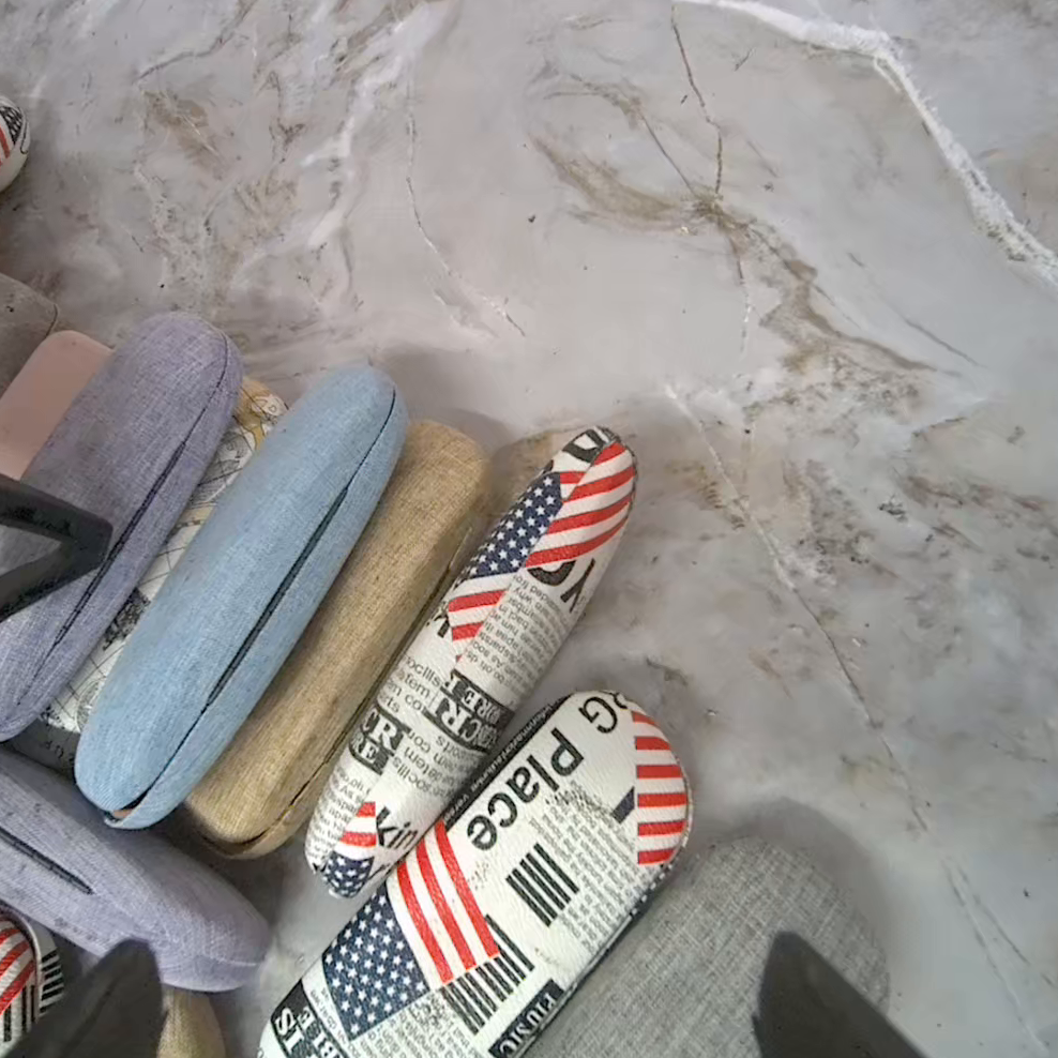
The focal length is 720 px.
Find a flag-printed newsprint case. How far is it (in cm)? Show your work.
Location: (499, 910)
Opposite edges: (395, 869), (558, 1007)
Size in the image = √((558 − 395)² + (1007 − 869)²) = 214 px
True size ≈ 5.9 cm
Distance from the camera = focal length × true size / size in the image = 720 × 5.9 / 214 = 19.9 cm
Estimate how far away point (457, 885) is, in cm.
21.4
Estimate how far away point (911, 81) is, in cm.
29.4
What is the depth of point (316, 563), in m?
0.227
